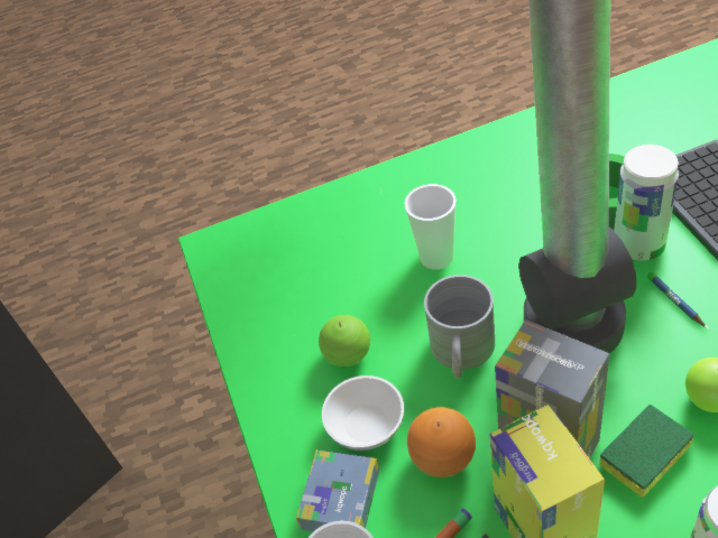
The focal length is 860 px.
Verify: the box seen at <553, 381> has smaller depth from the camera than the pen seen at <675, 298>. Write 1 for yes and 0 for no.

1

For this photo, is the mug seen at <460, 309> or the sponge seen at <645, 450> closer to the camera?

the sponge

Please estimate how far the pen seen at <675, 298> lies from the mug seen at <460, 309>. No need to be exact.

approximately 27 cm

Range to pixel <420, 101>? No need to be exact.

approximately 245 cm

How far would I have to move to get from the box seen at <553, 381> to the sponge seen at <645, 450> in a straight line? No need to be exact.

approximately 18 cm

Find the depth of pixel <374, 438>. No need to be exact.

approximately 102 cm

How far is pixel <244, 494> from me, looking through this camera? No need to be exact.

approximately 171 cm

